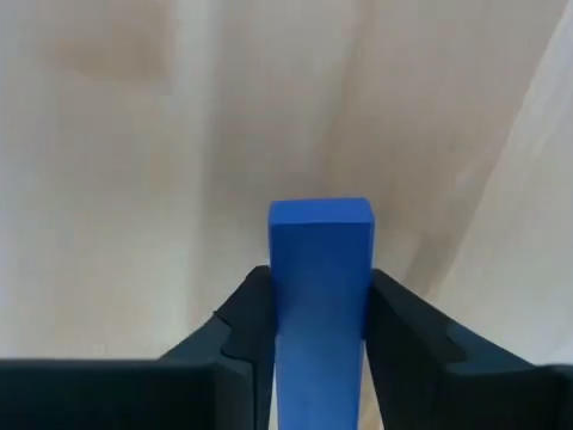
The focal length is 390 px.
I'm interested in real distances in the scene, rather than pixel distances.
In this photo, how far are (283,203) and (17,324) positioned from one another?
136 mm

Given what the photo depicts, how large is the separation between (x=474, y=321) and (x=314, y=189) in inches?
3.26

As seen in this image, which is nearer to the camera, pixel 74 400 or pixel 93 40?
pixel 74 400

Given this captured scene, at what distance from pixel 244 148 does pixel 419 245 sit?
0.237 feet

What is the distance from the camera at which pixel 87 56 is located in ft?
0.409

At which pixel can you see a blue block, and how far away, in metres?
[320, 257], 0.091 metres

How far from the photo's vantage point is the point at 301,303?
0.096 m

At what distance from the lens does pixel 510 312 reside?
0.148 m

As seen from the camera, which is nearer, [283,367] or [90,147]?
[283,367]

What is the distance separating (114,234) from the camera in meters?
0.144

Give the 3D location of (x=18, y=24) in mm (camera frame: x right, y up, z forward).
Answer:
(-86, 61, 123)

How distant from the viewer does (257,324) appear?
0.234ft

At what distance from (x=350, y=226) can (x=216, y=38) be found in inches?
3.01

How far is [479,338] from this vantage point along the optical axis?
0.065 meters

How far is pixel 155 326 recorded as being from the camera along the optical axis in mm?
156

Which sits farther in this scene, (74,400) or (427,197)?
(427,197)

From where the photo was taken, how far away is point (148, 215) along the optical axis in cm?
14.1

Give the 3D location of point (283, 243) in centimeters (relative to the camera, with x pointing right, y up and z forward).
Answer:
(-0.1, -0.7, 9.0)
